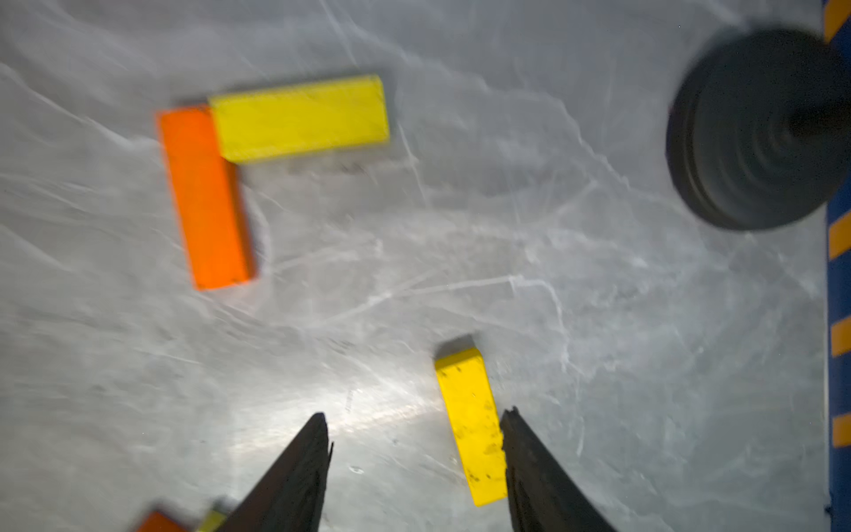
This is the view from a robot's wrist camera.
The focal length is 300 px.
lateral correction for the orange block at (204, 198) (cm; use signs: + is right): -12
the loose yellow block at (473, 424) offset left or right of the fingertips (cm; use signs: + is right): 3
in-hand camera vertical offset from the gripper's centerline to the orange block at (204, 198) (cm; use signs: + is up): 4
